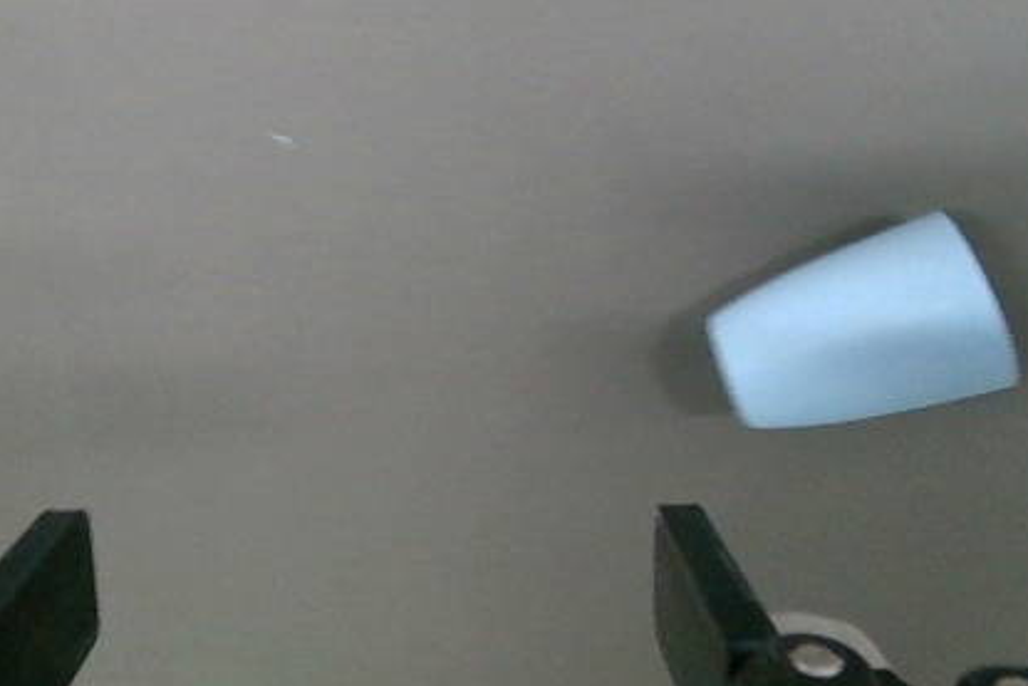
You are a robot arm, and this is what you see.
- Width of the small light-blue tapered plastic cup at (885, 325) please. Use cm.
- Around 6.9 centimetres, I'd say.
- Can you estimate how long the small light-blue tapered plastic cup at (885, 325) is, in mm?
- 109 millimetres.
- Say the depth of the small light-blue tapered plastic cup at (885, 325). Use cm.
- The small light-blue tapered plastic cup at (885, 325) sits about 38.7 centimetres away.
